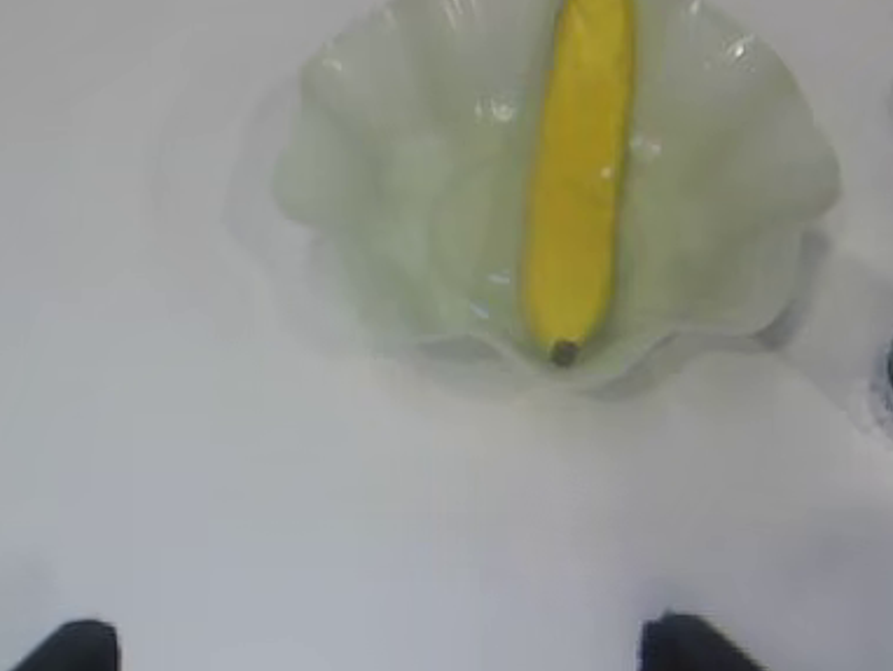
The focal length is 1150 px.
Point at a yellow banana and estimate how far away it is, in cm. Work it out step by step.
Pixel: (587, 94)
Edge pixels: (540, 122), (624, 130)
Apparent size = √((624 − 540)² + (130 − 122)²) = 84 px
Real size ≈ 3.5 cm
Distance = focal length × real size / apparent size = 1150 × 3.5 / 84 = 47.9 cm
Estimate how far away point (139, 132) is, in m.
0.54
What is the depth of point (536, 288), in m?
0.44
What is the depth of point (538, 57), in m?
0.51
